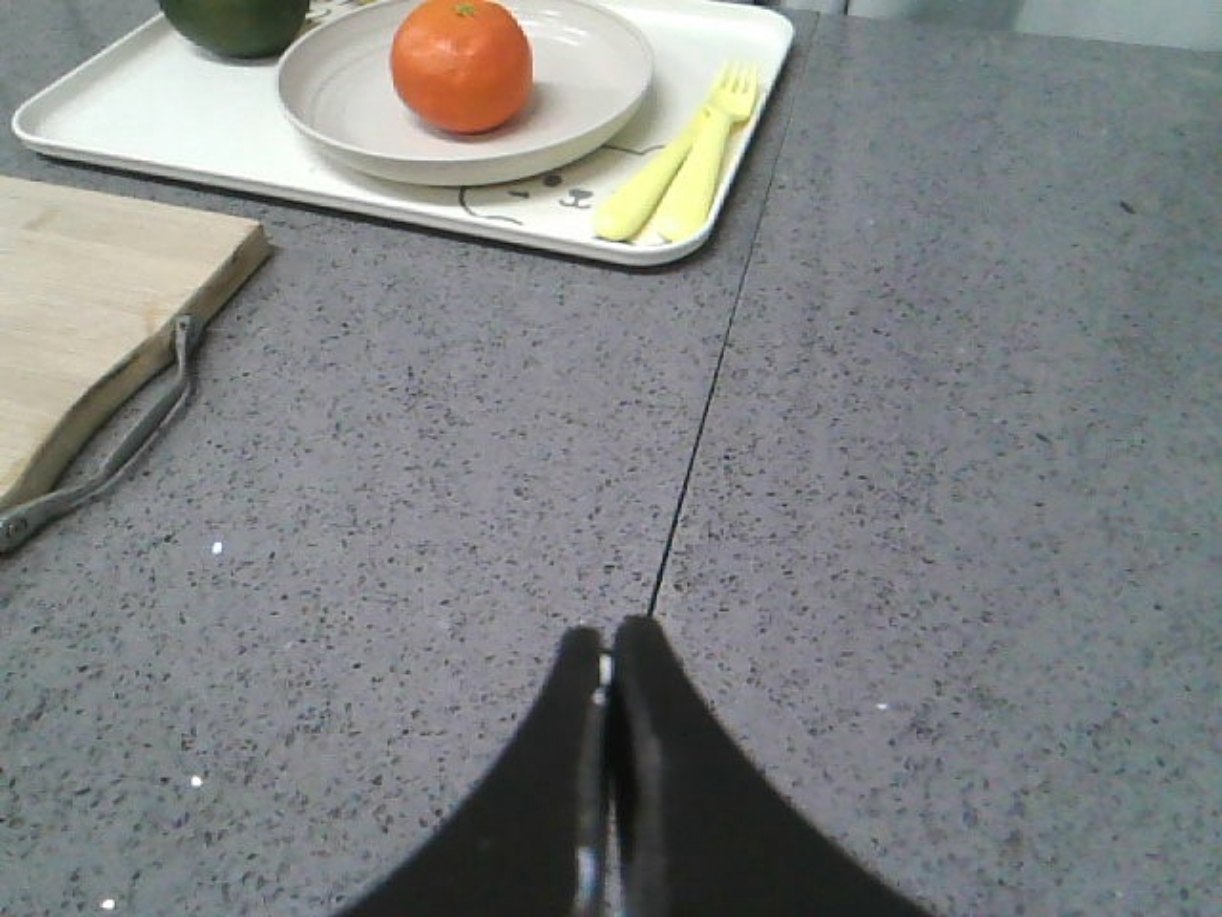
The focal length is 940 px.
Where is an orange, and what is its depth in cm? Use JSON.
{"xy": [461, 52], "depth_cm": 46.0}
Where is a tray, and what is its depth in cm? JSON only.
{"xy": [155, 106], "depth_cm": 52.9}
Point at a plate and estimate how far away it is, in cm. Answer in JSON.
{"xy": [592, 56], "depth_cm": 56.8}
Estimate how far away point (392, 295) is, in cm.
41.5
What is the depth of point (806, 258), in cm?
43.2
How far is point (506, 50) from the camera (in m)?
0.469
